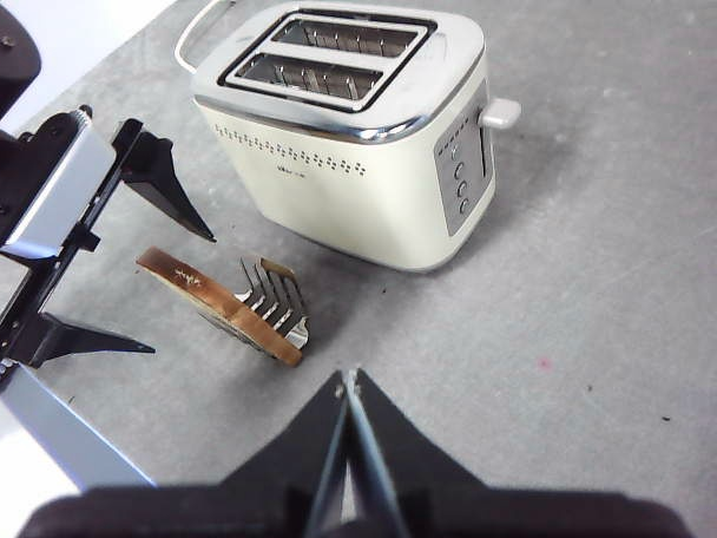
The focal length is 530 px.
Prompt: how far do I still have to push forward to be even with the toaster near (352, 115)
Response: 0.293 metres

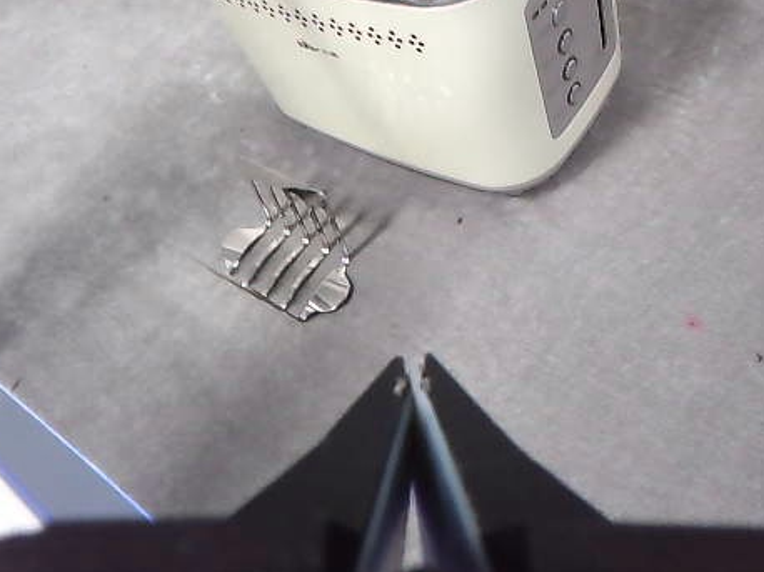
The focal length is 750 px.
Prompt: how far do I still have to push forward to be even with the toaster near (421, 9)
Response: 0.267 metres

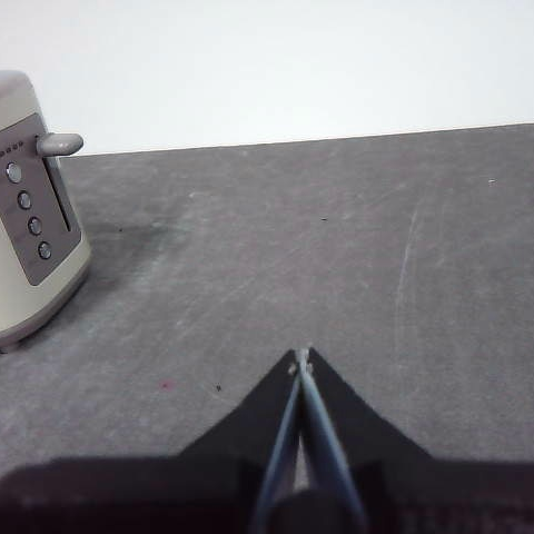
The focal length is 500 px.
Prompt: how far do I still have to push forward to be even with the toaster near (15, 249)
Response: 0.229 metres

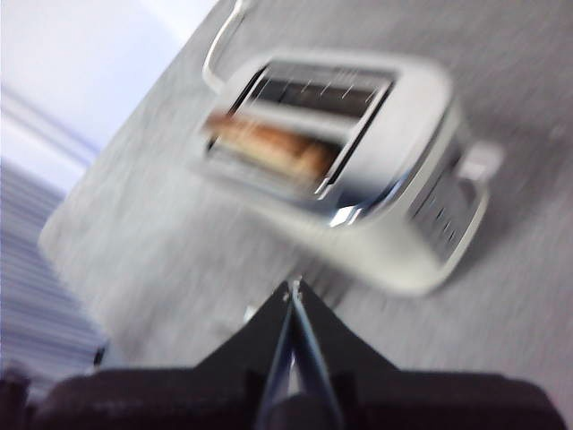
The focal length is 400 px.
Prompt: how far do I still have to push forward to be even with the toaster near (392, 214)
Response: 0.152 metres

